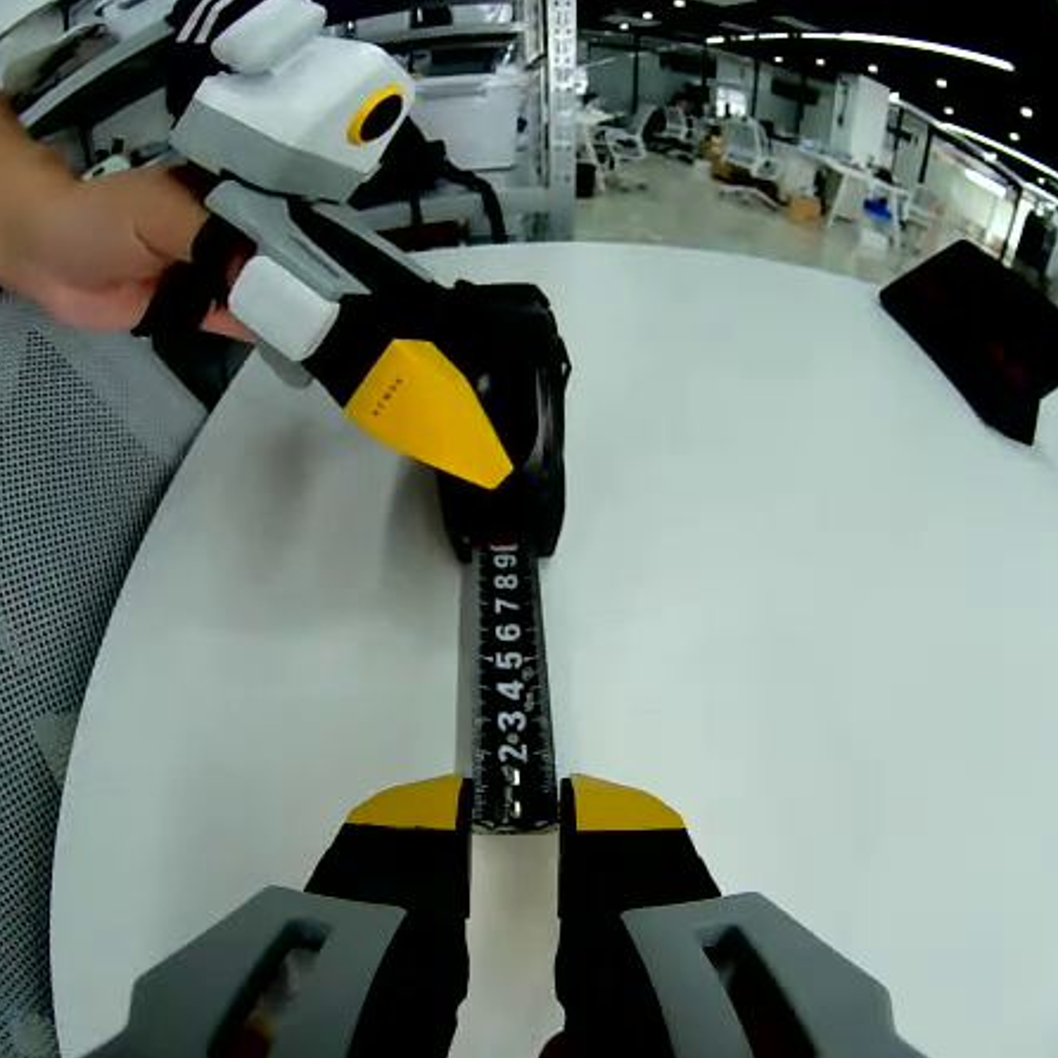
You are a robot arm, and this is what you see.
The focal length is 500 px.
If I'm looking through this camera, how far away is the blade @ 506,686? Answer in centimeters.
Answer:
14.4 cm
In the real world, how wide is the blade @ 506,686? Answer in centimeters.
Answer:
2.1 cm
